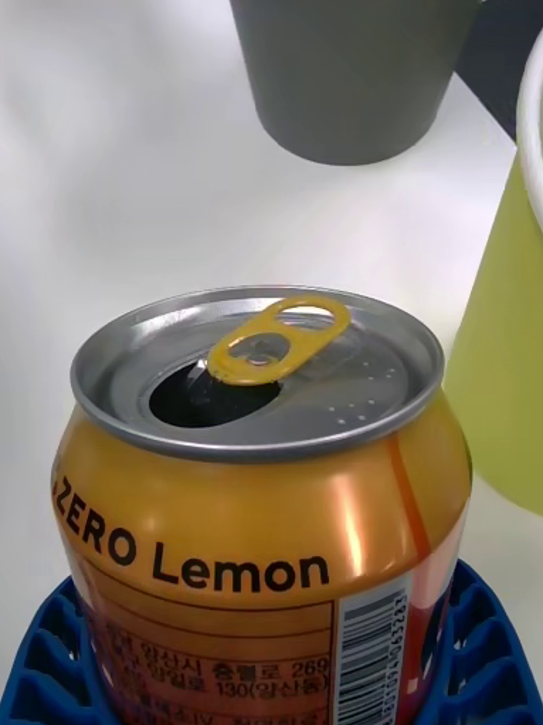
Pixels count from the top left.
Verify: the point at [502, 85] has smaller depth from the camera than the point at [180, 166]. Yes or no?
no
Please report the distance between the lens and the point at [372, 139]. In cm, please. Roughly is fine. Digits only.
42
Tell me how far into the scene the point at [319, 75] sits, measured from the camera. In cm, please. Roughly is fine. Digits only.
37
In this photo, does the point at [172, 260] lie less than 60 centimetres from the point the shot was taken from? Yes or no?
yes
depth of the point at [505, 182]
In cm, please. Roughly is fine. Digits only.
44
